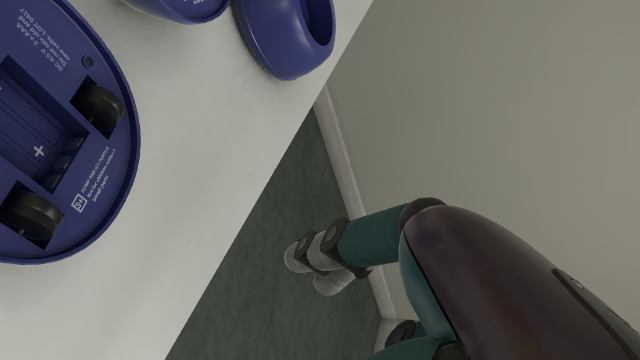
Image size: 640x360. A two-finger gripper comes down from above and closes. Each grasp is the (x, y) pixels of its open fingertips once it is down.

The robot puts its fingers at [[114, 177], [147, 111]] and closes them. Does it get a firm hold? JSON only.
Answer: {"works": false, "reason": "misses"}

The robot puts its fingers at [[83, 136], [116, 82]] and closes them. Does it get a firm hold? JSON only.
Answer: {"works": true}

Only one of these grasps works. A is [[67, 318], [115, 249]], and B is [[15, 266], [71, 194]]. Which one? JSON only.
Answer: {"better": "B", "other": "misses"}

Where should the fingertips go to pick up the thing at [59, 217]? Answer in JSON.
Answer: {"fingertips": [[6, 253], [55, 180]]}

